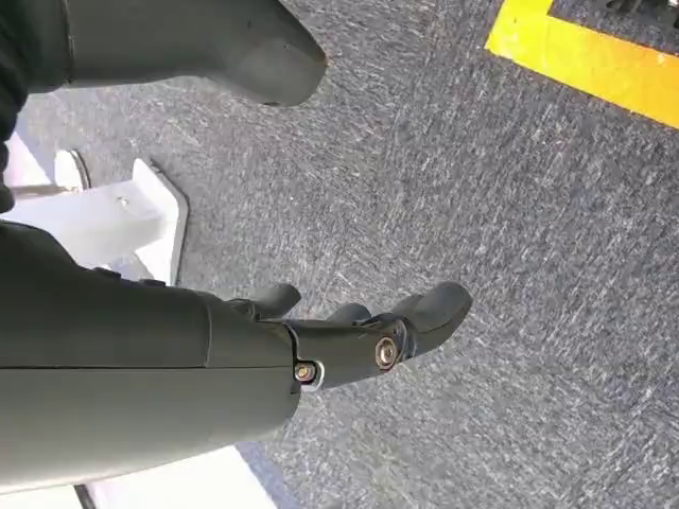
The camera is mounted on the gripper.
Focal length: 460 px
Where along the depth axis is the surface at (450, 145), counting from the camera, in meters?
I'd estimate 0.643 meters.
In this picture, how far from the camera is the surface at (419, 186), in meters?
0.690 meters or so.
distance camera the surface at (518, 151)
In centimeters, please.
It's about 57.8 centimeters away.
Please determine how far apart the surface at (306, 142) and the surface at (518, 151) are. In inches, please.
~15.8 inches
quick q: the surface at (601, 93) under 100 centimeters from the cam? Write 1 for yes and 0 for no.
1
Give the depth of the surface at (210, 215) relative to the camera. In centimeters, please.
Depth: 111.9 centimeters.
